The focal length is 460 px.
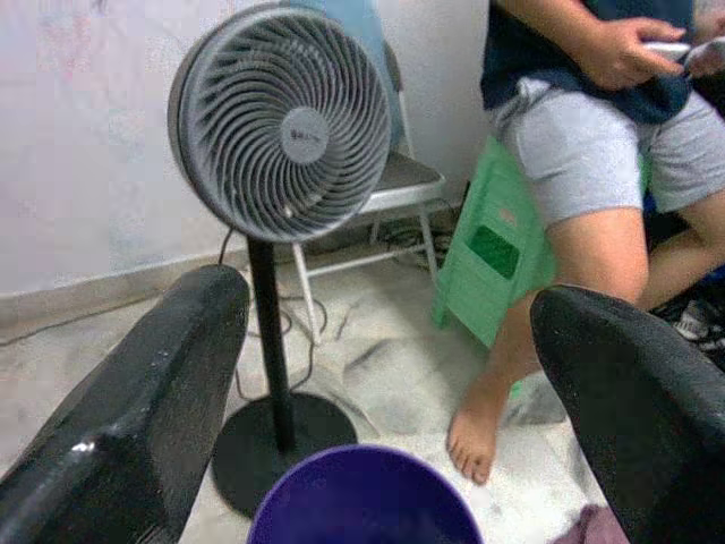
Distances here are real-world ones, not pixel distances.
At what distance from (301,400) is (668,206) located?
2.789 feet

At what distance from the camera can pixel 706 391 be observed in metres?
0.060

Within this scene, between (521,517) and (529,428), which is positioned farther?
(529,428)

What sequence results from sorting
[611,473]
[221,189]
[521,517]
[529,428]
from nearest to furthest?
[611,473]
[221,189]
[521,517]
[529,428]

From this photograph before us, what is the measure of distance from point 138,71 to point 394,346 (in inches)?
34.73

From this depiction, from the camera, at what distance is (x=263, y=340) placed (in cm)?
74.6

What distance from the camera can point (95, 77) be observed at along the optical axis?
3.320 feet

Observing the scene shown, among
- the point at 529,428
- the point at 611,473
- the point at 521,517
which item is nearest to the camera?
the point at 611,473

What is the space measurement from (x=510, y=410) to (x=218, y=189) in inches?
32.20

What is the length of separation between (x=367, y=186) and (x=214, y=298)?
0.513 meters

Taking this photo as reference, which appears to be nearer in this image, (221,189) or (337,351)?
(221,189)

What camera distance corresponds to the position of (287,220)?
54.1cm

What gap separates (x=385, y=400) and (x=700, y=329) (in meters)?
0.855

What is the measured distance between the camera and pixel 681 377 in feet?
0.206

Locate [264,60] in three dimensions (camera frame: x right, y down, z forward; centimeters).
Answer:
(-10.1, -21.3, 46.4)

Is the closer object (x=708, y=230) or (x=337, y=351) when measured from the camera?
(x=708, y=230)

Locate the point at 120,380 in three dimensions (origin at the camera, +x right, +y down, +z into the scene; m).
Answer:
(-0.032, 0.014, 0.060)

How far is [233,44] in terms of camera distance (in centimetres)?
44.3

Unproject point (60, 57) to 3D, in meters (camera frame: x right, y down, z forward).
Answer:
(-0.639, -0.450, 0.966)

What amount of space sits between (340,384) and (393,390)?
122 mm

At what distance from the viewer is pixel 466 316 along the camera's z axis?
111.3cm

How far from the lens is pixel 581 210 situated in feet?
2.203

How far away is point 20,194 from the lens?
1.043m
